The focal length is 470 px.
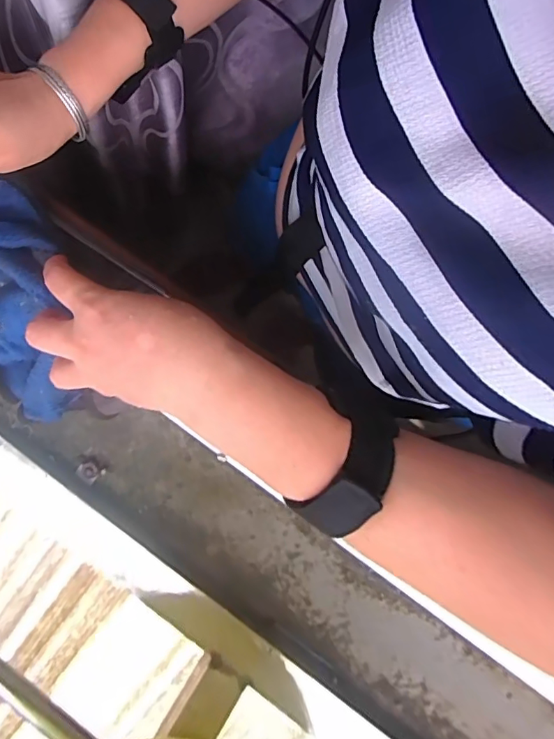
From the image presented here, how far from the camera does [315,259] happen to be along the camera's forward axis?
1.250 feet

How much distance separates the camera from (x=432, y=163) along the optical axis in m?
0.193

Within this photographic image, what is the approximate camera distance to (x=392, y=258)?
0.221 metres

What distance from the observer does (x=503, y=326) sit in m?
0.201

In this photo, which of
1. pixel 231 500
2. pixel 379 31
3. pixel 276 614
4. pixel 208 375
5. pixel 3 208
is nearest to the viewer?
pixel 379 31

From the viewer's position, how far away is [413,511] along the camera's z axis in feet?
0.807

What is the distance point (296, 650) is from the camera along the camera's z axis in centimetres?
46.3

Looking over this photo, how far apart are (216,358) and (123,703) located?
1714 millimetres

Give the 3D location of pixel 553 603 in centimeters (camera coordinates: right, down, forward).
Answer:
(10.0, 8.0, 24.4)

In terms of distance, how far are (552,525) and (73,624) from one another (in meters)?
1.617

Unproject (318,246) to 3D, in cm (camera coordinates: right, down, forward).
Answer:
(2.9, -10.0, 36.1)

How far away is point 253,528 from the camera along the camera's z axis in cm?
43.3

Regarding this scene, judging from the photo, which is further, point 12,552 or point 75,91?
point 12,552

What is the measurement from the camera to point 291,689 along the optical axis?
0.470 meters

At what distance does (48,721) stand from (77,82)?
46.2 cm

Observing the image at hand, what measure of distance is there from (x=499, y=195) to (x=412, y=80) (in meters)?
0.056

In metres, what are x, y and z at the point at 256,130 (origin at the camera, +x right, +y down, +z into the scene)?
(-0.036, -0.450, 0.805)

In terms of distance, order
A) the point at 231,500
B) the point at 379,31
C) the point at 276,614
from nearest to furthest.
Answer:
the point at 379,31
the point at 231,500
the point at 276,614

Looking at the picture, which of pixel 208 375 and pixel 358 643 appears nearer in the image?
pixel 208 375

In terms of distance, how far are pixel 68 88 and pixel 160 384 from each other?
0.201 meters

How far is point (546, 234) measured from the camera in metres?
0.189

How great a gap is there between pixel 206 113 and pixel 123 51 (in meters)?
0.581
